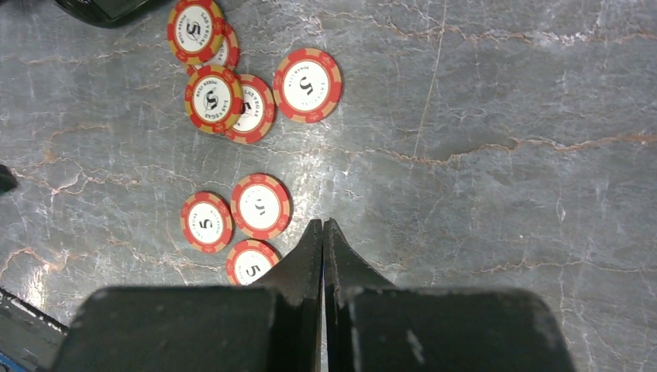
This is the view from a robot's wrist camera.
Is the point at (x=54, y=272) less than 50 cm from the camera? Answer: yes
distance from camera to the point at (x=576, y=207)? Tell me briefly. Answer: That's 15 cm.
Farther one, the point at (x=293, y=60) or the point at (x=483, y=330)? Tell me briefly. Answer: The point at (x=293, y=60), by depth.
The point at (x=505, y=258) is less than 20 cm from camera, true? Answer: yes
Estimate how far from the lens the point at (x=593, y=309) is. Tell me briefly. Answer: It's 15 cm away.
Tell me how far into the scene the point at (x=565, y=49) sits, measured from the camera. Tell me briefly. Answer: I'd estimate 15 cm.
